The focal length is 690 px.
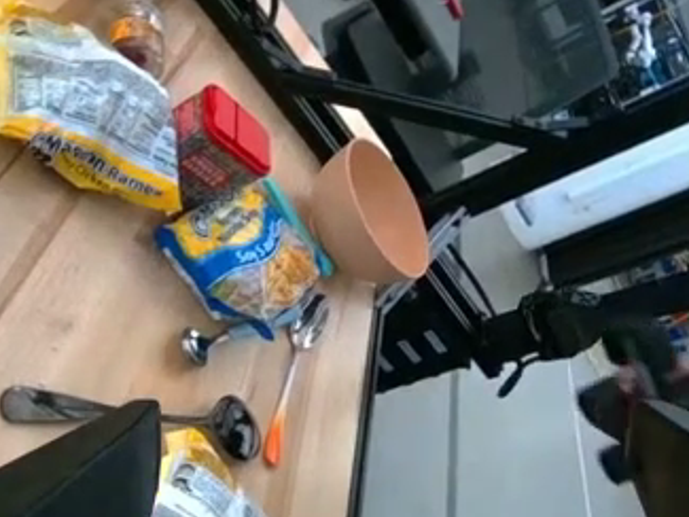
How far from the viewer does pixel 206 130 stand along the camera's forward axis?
0.458 meters

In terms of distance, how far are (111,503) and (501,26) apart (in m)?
2.188

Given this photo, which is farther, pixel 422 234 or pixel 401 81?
pixel 401 81

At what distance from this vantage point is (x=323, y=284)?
660 mm

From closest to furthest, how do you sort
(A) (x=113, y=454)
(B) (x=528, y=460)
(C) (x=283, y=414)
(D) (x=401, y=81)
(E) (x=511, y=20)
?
(A) (x=113, y=454)
(C) (x=283, y=414)
(D) (x=401, y=81)
(E) (x=511, y=20)
(B) (x=528, y=460)

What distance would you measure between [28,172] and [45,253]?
0.171ft

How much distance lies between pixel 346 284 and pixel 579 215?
3571 mm

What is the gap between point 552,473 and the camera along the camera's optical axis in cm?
334.2

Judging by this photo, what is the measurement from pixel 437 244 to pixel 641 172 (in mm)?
3443

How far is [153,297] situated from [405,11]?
0.824m

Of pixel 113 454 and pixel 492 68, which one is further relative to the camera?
pixel 492 68

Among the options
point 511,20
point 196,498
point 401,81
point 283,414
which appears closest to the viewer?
point 196,498

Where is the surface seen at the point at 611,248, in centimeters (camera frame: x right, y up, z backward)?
(150.0, 4.8, -388.7)

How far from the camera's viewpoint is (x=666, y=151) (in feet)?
12.407

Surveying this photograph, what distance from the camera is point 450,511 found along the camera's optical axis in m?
2.378

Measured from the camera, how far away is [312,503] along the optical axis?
518 mm

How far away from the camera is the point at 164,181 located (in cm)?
45.0

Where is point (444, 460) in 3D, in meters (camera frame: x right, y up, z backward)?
(0.365, -0.746, -2.483)

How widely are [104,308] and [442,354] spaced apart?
58.9 cm

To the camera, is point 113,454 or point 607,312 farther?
point 607,312

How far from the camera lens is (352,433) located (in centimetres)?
60.4

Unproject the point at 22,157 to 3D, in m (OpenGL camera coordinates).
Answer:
(-0.194, 0.060, -0.414)

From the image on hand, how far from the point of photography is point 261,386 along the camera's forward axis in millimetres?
522
